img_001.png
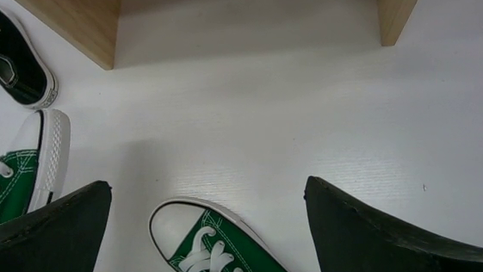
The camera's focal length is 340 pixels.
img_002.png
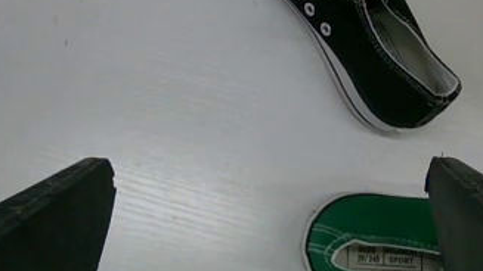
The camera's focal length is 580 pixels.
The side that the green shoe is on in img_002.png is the right.
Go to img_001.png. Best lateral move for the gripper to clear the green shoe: right.
